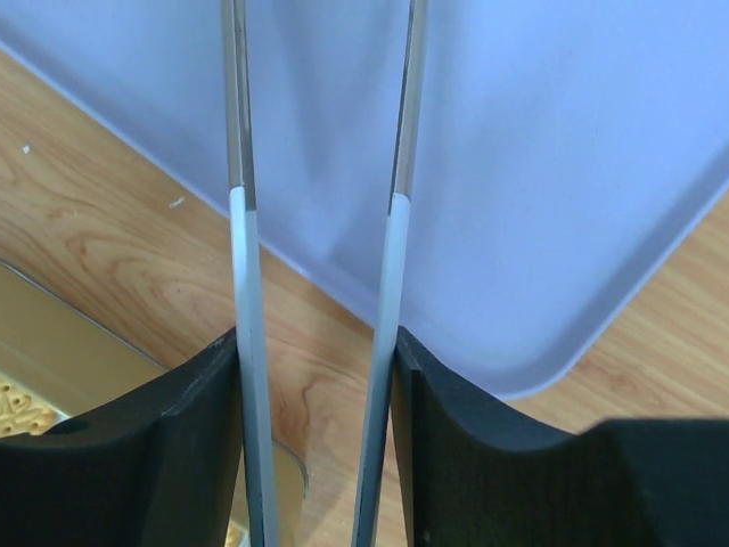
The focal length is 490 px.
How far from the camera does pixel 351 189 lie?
0.194 metres

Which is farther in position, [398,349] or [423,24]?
[423,24]

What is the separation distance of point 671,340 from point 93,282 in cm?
24.5

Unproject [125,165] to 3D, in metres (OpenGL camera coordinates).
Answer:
(-0.096, 0.043, -0.192)

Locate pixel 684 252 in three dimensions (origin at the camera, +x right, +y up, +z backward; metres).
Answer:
(0.130, 0.009, -0.206)

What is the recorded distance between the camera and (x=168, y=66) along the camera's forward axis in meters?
0.183

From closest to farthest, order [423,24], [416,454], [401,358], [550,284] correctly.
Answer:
1. [416,454]
2. [401,358]
3. [423,24]
4. [550,284]

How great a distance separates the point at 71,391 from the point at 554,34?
0.706ft

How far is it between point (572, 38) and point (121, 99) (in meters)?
0.174

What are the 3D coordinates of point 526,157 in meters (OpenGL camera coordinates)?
(0.063, 0.045, -0.194)

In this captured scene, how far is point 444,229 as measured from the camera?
7.80 inches

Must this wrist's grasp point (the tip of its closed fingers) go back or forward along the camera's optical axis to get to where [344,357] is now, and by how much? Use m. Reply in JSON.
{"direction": "forward", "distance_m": 0.060}

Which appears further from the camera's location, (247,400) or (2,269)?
(2,269)

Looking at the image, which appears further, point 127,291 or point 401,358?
point 127,291

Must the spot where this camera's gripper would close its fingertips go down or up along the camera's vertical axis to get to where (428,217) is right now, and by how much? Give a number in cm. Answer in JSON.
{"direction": "up", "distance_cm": 4.1}

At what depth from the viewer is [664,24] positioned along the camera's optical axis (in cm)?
18.8

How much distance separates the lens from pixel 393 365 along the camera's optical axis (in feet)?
0.437

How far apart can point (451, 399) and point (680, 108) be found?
0.565 feet

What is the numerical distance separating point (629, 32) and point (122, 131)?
0.194m

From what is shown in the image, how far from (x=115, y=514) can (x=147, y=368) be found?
154 mm

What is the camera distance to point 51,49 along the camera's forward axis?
180 millimetres

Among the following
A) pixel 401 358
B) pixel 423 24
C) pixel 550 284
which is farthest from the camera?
pixel 550 284

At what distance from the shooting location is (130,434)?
0.066 metres

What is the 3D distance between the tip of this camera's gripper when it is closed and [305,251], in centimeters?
5.7

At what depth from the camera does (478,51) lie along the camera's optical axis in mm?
187

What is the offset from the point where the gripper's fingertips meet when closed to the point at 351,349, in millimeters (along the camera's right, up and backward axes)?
(8, -13, -60)

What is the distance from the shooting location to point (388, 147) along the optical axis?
19.2 centimetres
